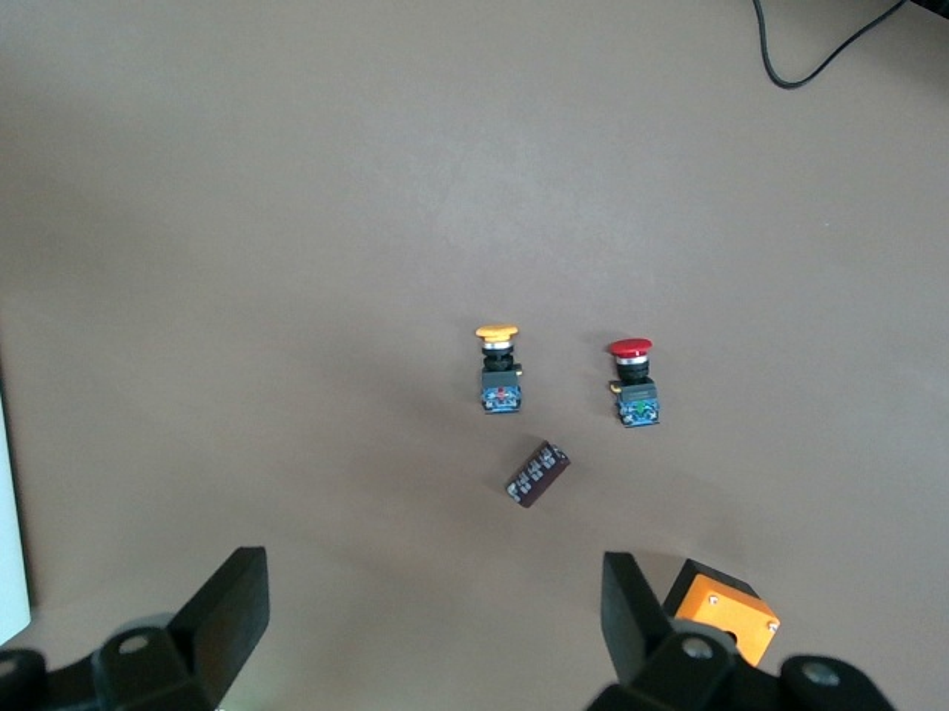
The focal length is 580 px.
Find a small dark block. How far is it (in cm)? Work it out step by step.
Pixel: (539, 471)
Opposite edges: (513, 500), (559, 449)
Apparent size = √((559 - 513)² + (500 - 449)²) = 69 px
Physical size ≈ 6.5 cm
Distance = focal length · physical size / apparent size = 580 · 6.5 / 69 = 54.6 cm
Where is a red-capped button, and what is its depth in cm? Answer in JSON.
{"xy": [633, 371], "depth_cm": 52.7}
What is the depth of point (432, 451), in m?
0.570
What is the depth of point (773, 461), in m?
0.557
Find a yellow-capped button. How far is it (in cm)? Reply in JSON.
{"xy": [498, 365], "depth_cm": 53.2}
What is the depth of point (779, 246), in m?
0.531
